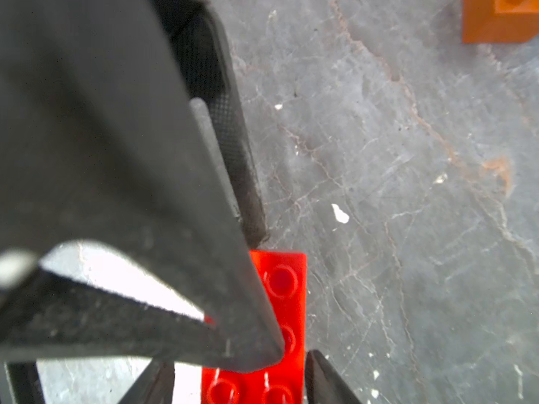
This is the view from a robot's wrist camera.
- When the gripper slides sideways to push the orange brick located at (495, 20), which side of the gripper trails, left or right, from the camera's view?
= left
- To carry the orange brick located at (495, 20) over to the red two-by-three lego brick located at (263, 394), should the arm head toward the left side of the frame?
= yes
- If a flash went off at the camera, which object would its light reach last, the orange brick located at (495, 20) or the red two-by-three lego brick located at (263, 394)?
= the orange brick
